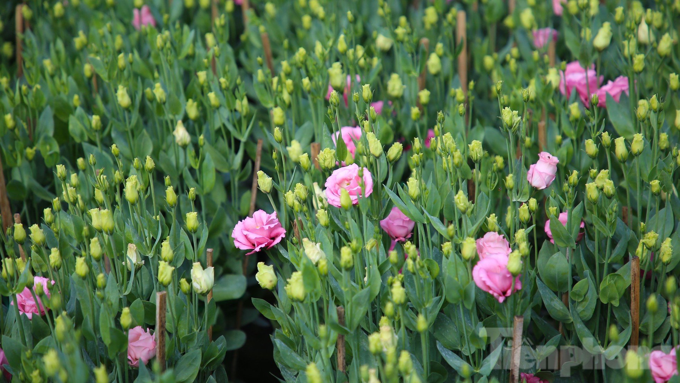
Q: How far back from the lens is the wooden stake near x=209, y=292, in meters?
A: 1.304m
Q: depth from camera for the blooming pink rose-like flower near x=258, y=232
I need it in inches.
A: 49.0in
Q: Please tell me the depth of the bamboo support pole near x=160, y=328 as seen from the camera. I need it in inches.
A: 44.4in
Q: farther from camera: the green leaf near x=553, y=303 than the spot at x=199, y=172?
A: no
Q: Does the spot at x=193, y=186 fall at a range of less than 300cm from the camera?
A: yes
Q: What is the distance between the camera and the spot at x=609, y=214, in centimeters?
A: 120.6cm
